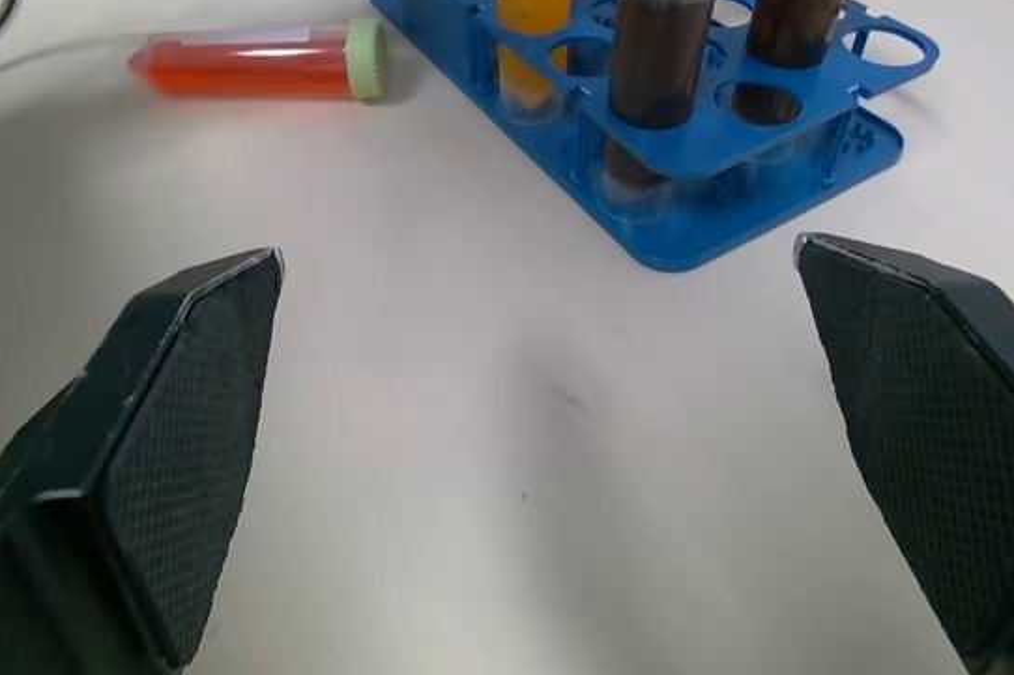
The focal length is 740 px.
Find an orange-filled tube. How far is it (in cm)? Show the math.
Position in the image: (283, 60)
Edge pixels: (131, 58), (384, 58)
Apparent size = 384 - 131 = 253 px
True size ≈ 11.2 cm
Depth = focal length × true size / apparent size = 740 × 11.2 / 253 = 32.8 cm
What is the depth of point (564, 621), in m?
0.165
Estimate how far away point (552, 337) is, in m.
0.227
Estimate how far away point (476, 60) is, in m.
0.316
